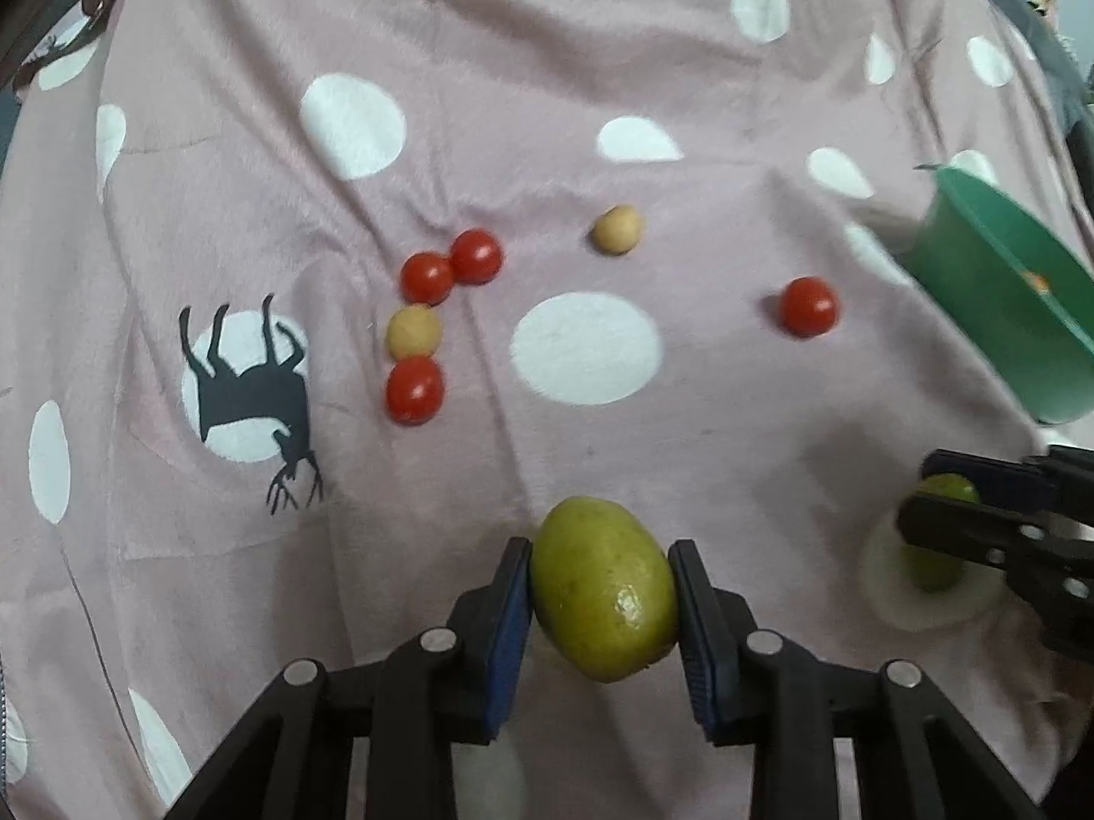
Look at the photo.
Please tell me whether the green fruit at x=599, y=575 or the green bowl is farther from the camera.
green bowl
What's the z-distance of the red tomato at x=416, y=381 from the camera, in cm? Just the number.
17.6
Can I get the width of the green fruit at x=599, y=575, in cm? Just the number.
3.2
